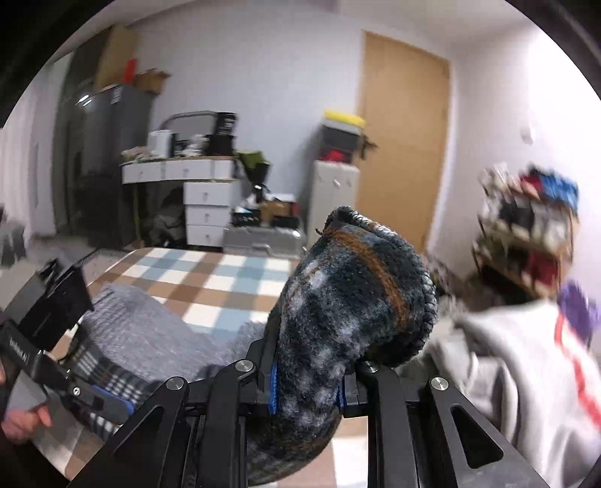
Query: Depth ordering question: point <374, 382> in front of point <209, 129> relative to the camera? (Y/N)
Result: Y.
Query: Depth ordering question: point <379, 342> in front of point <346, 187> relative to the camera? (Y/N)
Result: Y.
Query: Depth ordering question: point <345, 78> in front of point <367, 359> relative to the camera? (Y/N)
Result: N.
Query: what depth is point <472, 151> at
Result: Somewhere near 1.50 metres.
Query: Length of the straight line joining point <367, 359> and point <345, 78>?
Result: Best guess: 2.25 metres.
